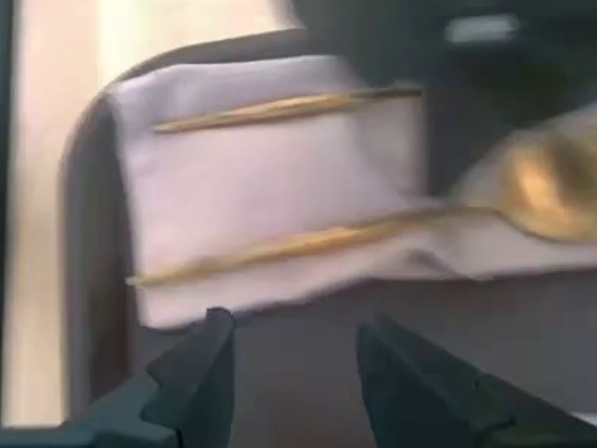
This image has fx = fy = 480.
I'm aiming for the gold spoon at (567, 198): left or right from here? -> right
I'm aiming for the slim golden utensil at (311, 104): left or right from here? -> right
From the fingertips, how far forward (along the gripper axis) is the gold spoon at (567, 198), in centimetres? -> 9.4
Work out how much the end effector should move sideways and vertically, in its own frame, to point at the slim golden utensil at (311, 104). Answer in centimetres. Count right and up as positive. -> (1.5, 4.5)
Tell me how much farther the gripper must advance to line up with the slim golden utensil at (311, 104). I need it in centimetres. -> 13.4
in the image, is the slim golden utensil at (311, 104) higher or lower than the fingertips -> higher
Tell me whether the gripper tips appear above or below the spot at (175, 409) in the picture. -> above
